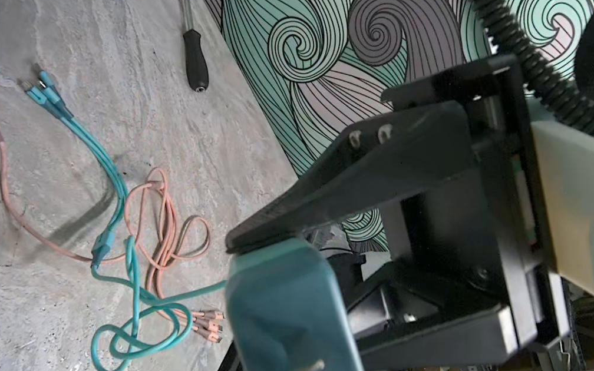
1. How much distance separates the camera from the spot at (559,192)? Reply in plain English.
The camera is 120 mm from the spot at (559,192).
2. how far apart the spot at (33,135) and the spot at (187,153)
Reply in plain English.
Straight line: 182 mm.
3. Straight-line distance, the spot at (230,176) to the spot at (559,192)? Reply in plain English.
~498 mm
4. Find the distance between the spot at (230,176) and the camera. Reply in plain English.
About 585 mm from the camera.
